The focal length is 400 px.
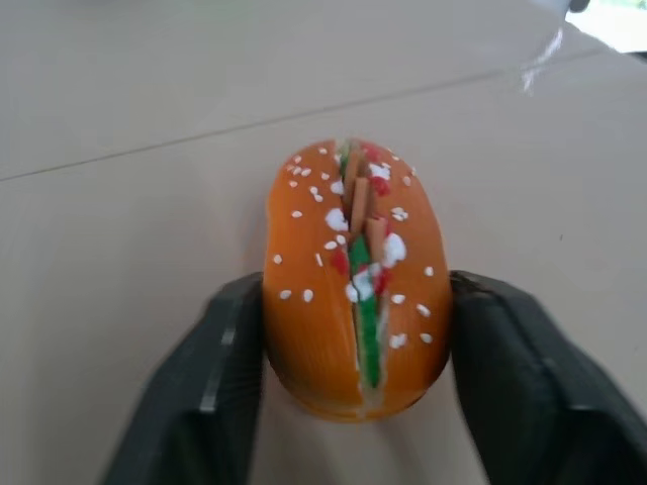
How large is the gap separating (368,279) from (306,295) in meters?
0.013

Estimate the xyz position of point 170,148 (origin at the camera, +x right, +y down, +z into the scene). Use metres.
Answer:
(-0.065, -0.042, 0.175)

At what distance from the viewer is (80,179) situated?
15.9 centimetres

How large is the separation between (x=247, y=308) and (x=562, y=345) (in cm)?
5.5

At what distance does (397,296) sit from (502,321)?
0.76 inches

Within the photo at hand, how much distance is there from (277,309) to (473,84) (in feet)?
0.673

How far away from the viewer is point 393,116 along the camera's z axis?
200 millimetres

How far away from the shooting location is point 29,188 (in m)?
0.155

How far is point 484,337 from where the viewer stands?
0.071 metres

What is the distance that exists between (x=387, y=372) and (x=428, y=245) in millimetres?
30

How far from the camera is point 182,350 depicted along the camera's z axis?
0.066 m

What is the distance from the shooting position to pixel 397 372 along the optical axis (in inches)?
2.98

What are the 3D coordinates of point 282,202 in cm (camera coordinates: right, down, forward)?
(-0.9, -1.0, 9.9)

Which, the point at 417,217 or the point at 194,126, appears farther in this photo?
the point at 194,126

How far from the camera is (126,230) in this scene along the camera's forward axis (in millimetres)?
142

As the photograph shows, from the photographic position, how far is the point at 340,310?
7.6 cm

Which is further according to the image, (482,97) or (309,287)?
(482,97)

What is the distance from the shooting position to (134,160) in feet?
0.552

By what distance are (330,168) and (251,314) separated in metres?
0.045

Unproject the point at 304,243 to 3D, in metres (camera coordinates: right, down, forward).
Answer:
(-0.003, 0.000, 0.086)

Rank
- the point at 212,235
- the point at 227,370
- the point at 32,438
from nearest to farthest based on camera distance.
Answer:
1. the point at 227,370
2. the point at 32,438
3. the point at 212,235

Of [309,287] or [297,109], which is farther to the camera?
[297,109]

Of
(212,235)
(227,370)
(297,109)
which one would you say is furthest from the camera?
(297,109)
